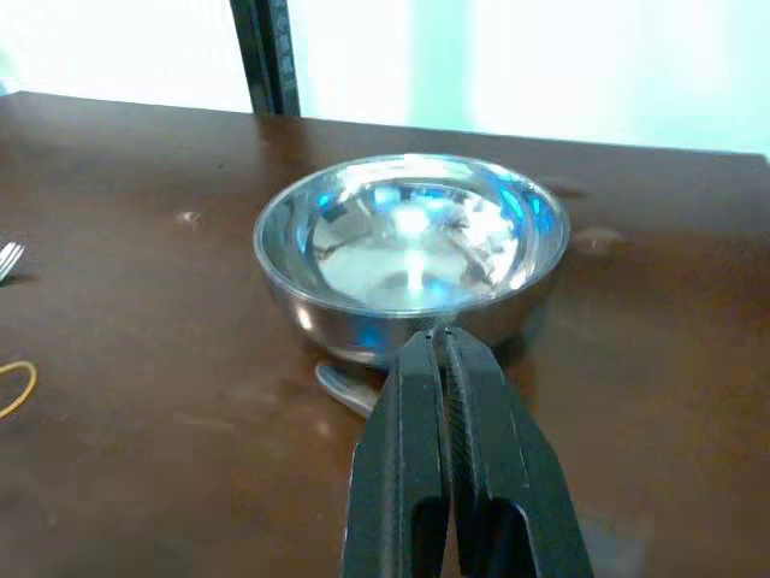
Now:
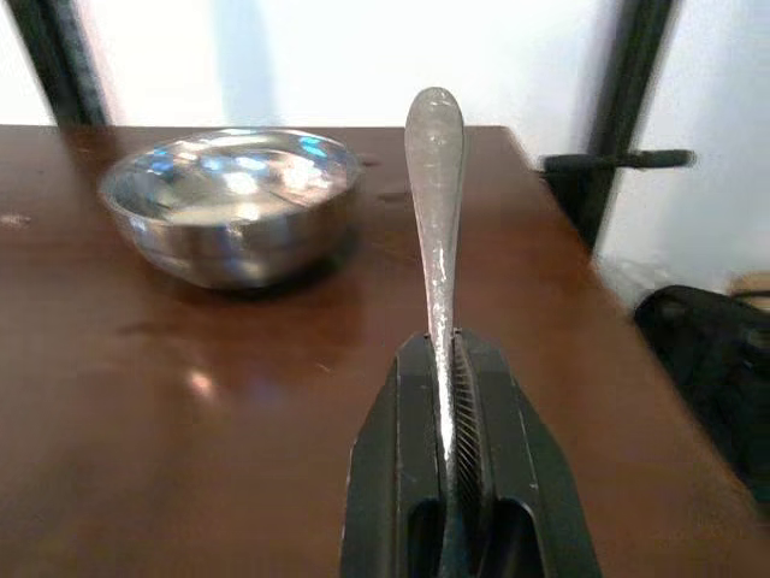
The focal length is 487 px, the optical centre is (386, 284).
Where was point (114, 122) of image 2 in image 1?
[303, 111]
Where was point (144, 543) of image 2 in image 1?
out of view
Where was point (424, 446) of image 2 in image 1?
on the gripper
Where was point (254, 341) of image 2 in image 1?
hidden
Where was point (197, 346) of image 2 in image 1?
[322, 437]
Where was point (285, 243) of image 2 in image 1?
hidden
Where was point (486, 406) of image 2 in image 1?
on the gripper
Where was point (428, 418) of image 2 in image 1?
on the gripper
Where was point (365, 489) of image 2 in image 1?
on the gripper
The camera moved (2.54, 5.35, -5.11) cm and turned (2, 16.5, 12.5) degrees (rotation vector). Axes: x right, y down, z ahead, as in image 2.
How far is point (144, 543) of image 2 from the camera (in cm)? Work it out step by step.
Same point in image 1: out of view, so can't triangulate
Depth by eye ≈ 16.8 cm
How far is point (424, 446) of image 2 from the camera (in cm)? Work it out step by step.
Same point in image 1: it moves with the camera, so can't triangulate
Depth by eye ≈ 7.1 cm
